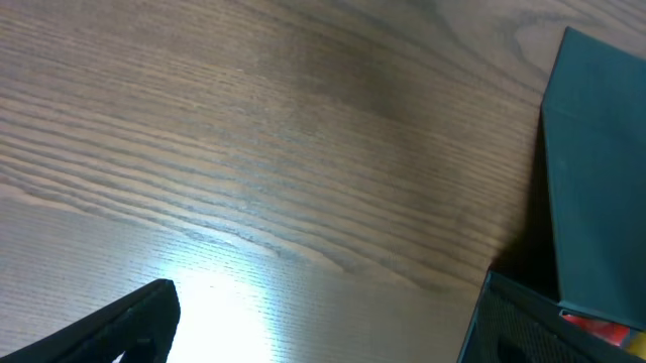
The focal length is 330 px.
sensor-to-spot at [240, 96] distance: 270 mm.
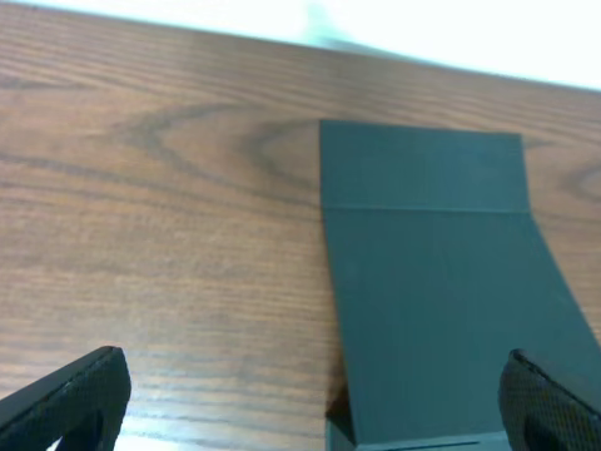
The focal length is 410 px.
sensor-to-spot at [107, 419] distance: 89 mm.
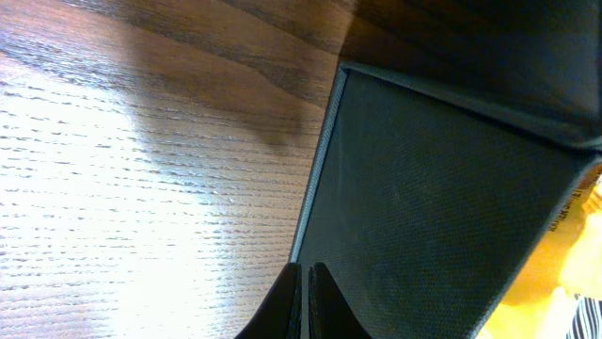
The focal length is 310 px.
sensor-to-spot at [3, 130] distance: 85 mm.
